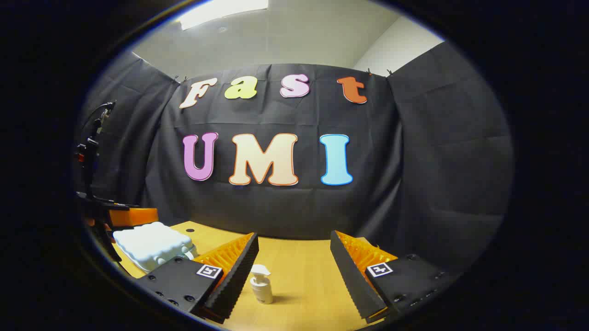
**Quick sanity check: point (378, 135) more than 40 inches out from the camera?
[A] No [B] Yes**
A

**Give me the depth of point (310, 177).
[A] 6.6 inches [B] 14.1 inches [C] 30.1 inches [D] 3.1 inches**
C

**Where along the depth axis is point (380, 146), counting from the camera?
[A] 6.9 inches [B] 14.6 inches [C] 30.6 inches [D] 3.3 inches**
C

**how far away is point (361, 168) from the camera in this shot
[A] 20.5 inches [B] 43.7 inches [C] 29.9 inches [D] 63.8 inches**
C

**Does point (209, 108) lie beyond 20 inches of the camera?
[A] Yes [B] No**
A

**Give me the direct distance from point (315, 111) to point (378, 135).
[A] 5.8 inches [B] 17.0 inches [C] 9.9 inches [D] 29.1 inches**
B

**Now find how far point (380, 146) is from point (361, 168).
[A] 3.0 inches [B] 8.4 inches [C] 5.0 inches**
B

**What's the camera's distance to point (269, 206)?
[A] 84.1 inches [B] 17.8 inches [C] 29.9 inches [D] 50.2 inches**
C

